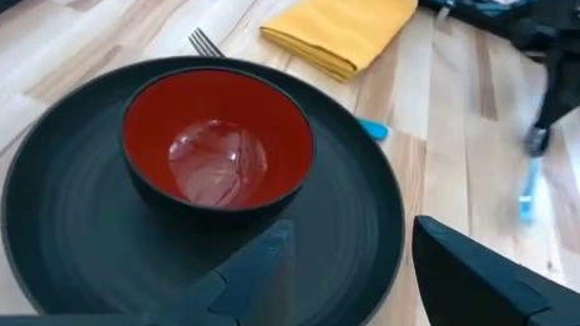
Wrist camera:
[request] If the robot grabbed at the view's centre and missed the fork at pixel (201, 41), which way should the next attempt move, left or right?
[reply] left
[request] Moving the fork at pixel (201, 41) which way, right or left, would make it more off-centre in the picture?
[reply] left
